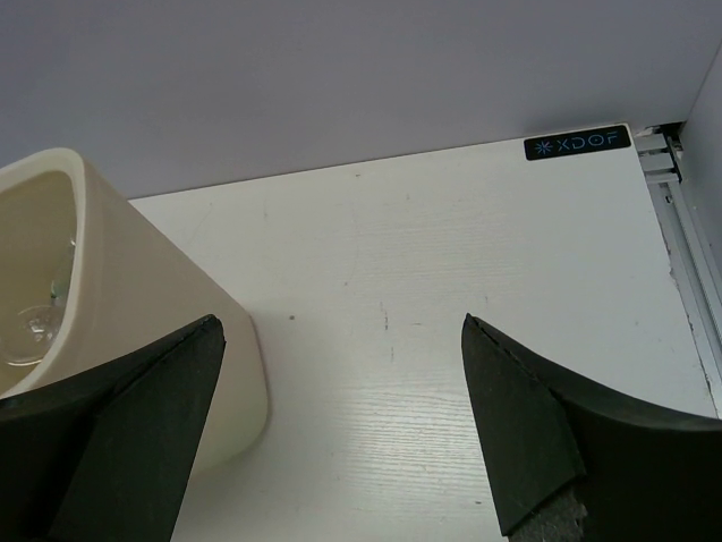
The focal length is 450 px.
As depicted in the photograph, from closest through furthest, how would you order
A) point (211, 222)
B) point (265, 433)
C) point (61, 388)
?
point (61, 388), point (265, 433), point (211, 222)

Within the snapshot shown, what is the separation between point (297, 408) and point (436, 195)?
0.289 metres

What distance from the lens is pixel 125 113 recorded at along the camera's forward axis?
1.766ft

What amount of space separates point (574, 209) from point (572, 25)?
0.176 metres

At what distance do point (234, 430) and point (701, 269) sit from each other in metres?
0.470

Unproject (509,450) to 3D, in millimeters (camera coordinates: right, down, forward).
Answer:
(35, 42, 102)

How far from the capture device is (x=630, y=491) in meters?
0.058

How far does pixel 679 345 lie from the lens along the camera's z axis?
0.382 m

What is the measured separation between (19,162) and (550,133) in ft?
1.721

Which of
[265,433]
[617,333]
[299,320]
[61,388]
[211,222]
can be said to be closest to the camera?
[61,388]

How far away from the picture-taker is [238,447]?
16.87 inches

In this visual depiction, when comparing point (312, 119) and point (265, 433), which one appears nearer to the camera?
point (265, 433)

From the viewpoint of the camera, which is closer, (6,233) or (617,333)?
(6,233)

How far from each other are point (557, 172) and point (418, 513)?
15.03 inches

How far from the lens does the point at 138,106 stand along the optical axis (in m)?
0.526

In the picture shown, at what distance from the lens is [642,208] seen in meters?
0.451

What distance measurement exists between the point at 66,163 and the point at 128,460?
30.1 centimetres

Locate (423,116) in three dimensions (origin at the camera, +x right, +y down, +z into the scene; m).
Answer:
(0.072, -0.179, 0.515)

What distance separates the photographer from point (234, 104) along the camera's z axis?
517 millimetres

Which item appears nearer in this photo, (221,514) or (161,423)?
(161,423)

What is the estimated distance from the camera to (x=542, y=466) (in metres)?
0.084

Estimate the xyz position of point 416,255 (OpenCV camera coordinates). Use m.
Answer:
(0.062, -0.017, 0.500)

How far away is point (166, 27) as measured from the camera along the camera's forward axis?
438mm
